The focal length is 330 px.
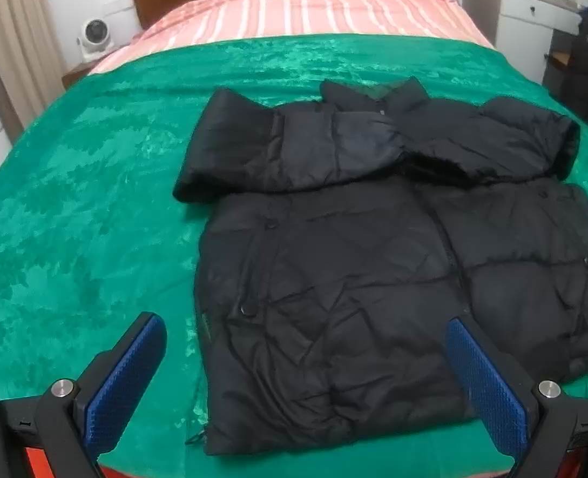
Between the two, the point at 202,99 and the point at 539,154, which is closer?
the point at 539,154

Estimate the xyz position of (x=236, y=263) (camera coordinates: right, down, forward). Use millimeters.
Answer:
(-61, 25, 347)

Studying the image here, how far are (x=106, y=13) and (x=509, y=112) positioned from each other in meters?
2.38

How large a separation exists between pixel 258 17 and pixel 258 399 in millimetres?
1473

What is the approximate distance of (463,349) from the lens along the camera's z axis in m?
0.10

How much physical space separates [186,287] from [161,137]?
363 millimetres

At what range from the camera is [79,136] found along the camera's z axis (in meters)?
0.64

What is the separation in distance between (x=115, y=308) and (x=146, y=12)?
2007 millimetres

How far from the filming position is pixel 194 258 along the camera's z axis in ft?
1.27

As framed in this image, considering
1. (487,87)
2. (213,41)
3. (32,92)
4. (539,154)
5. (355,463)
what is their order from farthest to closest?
1. (32,92)
2. (213,41)
3. (487,87)
4. (539,154)
5. (355,463)

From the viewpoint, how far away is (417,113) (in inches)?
21.60

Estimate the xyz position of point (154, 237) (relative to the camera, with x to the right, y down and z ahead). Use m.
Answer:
(-0.183, 0.000, 0.413)

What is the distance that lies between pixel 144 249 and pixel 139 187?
5.66 inches

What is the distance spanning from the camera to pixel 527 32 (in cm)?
121.7

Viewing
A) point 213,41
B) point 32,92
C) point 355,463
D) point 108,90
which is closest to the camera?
point 355,463

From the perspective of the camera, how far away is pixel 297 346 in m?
0.28

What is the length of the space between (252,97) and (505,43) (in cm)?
157.6

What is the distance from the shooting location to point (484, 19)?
135.4 centimetres

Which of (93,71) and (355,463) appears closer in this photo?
(355,463)

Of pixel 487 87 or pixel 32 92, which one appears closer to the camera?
pixel 487 87

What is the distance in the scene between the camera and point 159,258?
0.39 metres

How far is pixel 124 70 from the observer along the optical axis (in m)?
0.95

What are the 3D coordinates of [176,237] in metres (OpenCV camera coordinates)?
(-0.151, -0.001, 0.411)
